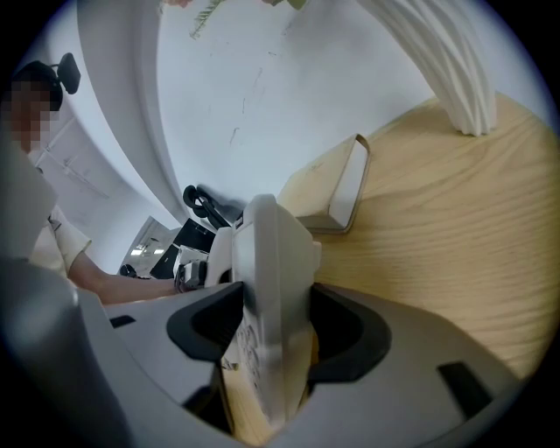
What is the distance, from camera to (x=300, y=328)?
0.07 m

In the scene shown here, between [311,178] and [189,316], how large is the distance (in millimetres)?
225

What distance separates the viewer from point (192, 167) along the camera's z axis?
587mm

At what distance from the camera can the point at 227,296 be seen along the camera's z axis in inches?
2.72

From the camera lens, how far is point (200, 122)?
32.4cm

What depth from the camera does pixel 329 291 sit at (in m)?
0.07

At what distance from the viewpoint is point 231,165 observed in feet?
1.52

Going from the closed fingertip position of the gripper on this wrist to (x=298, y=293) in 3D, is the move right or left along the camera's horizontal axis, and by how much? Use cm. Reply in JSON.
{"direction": "right", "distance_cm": 2.0}

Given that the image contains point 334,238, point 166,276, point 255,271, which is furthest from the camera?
point 166,276

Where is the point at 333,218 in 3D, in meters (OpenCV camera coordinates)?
(0.063, -0.003, 0.145)

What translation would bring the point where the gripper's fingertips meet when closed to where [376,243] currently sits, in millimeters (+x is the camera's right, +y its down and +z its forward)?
(104, -31, 7)

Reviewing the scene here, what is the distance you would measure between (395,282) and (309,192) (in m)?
0.15

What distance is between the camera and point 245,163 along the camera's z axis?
1.384 ft

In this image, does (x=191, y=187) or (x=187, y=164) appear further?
(x=191, y=187)

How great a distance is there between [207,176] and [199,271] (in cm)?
58.9

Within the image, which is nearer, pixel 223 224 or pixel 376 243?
pixel 376 243

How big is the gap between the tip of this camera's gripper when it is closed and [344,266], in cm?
8.3

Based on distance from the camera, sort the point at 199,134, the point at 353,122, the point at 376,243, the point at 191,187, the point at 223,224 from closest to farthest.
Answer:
the point at 376,243
the point at 353,122
the point at 199,134
the point at 223,224
the point at 191,187

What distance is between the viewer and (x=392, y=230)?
0.342ft

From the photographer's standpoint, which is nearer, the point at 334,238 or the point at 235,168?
the point at 334,238

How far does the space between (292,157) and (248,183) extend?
24.5cm

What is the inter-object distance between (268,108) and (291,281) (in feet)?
1.08

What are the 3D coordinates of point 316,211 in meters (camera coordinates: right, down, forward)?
(0.044, -0.012, 0.153)

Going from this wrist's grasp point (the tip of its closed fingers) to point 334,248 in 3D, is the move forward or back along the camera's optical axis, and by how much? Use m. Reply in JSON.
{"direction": "forward", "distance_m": 0.051}

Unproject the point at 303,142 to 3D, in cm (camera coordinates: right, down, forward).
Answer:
(5.7, -18.6, 28.2)

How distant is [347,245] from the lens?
143 millimetres

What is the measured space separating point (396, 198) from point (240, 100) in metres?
0.36
